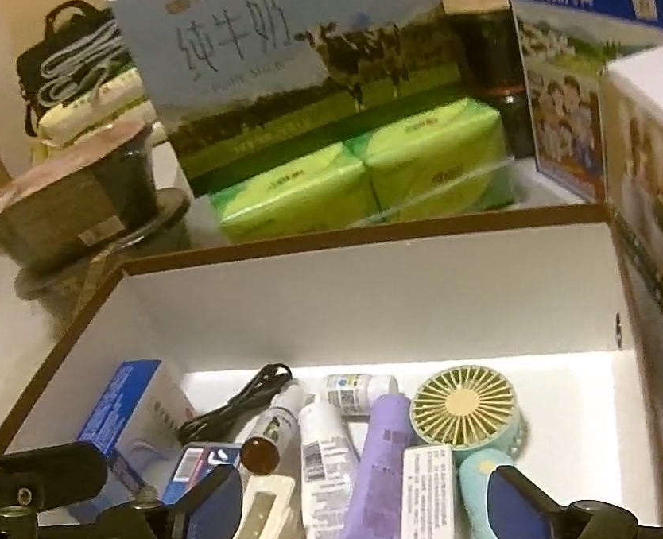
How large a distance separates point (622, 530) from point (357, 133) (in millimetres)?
493

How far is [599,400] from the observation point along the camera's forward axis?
336 mm

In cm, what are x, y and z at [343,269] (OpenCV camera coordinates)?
(0.7, 0.0, 37.8)

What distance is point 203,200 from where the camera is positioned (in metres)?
0.552

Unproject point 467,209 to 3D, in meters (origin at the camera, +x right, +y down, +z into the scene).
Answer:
(0.123, -0.056, 0.534)

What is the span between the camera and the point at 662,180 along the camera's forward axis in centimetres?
25.5

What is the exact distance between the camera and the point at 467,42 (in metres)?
0.546

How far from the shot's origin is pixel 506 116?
58.8 centimetres

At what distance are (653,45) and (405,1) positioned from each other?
0.226 meters

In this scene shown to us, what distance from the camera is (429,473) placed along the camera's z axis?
293 millimetres

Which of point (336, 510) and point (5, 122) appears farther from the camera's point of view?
point (5, 122)

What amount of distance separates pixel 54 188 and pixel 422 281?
35.4cm

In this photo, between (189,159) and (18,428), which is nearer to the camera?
(18,428)

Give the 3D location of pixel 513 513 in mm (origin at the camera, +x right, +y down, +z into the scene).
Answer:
(37, 49, 110)

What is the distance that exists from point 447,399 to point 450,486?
0.201 feet

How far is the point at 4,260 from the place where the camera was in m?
0.877

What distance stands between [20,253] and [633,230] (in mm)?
536

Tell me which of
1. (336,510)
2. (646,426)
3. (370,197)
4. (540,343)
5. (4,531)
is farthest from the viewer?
(370,197)

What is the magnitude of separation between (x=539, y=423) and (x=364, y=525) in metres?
0.127

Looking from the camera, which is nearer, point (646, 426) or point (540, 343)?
point (646, 426)

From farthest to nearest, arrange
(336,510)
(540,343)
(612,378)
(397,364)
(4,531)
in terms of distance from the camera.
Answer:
(397,364), (540,343), (612,378), (336,510), (4,531)

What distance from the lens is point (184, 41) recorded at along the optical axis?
46.5cm

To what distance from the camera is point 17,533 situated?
0.074 meters
